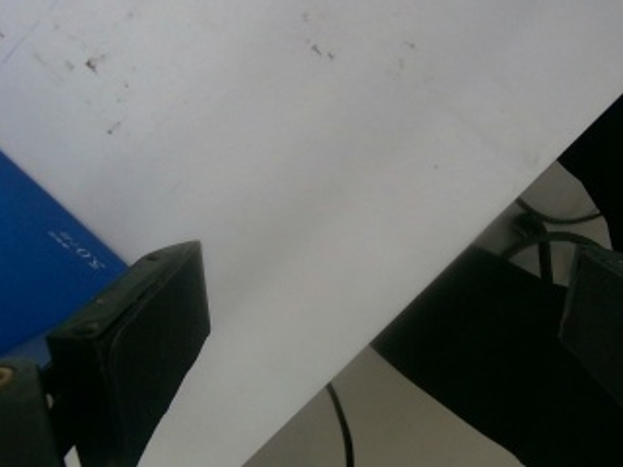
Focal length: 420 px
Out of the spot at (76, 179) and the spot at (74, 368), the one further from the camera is the spot at (76, 179).
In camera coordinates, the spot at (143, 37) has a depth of 27.5 centimetres.
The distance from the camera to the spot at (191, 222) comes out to 28.9 centimetres.
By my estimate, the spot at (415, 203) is 28.1 centimetres from the camera.
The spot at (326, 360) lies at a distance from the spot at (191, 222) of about 13.2 centimetres.
